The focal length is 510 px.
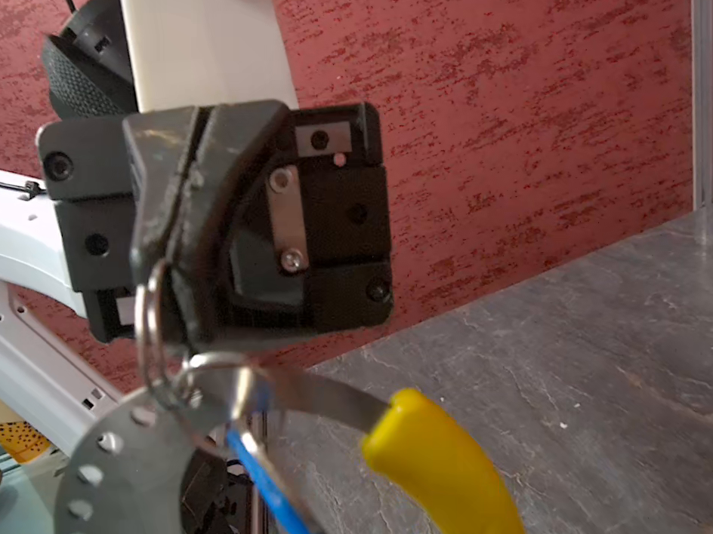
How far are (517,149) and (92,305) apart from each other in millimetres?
649

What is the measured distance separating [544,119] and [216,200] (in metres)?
0.693

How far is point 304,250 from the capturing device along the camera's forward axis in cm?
15.0

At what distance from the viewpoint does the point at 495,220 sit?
2.455ft

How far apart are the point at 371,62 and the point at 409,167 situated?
13.6 centimetres

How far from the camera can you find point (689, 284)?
61.3 cm

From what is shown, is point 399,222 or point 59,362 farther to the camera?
point 399,222

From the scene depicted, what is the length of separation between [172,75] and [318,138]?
4.7 centimetres

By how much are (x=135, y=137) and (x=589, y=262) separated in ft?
2.302

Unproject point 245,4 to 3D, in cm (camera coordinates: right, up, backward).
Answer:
(-3.2, 7.1, -14.9)

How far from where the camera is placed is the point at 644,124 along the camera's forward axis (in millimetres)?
731

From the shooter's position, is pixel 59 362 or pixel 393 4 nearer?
pixel 59 362

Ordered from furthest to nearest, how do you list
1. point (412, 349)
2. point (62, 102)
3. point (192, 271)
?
point (412, 349)
point (62, 102)
point (192, 271)

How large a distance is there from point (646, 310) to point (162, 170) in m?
0.628

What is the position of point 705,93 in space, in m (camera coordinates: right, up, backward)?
(0.479, 0.223, -0.709)

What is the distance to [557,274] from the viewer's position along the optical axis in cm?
71.6

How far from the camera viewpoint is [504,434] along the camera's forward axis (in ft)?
1.690

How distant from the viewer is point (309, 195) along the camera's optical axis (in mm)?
162

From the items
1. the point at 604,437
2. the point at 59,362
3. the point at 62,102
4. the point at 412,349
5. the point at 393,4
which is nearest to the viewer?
the point at 62,102

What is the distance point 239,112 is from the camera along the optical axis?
136 mm

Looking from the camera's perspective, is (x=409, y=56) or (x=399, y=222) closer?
(x=409, y=56)

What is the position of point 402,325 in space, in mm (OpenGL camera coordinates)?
(71, -86, -792)

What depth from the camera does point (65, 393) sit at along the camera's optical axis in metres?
0.394
